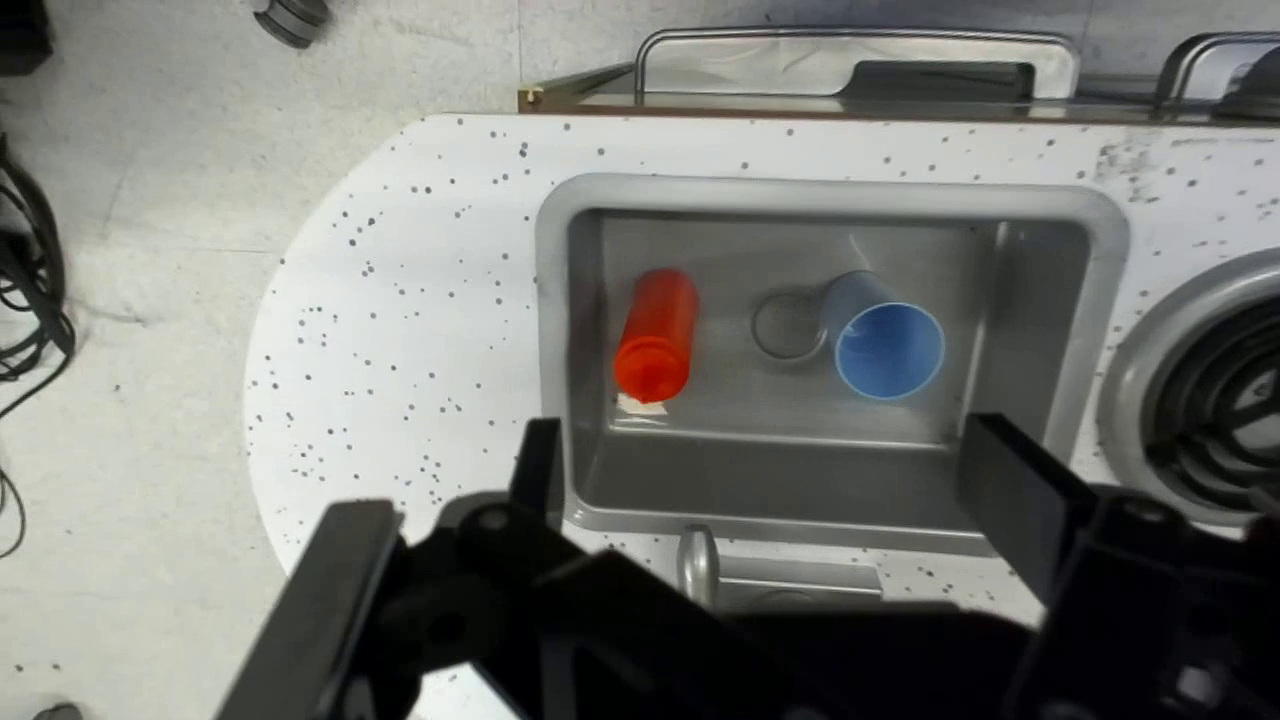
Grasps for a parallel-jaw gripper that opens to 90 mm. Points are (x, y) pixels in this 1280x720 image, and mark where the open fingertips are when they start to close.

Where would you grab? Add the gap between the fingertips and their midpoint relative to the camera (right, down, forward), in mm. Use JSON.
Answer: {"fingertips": [[813, 367], [944, 293]], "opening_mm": 68, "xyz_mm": [113, -14, 349]}

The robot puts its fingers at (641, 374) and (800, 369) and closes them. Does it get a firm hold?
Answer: No

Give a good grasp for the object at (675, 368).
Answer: [[599, 332], [712, 356]]

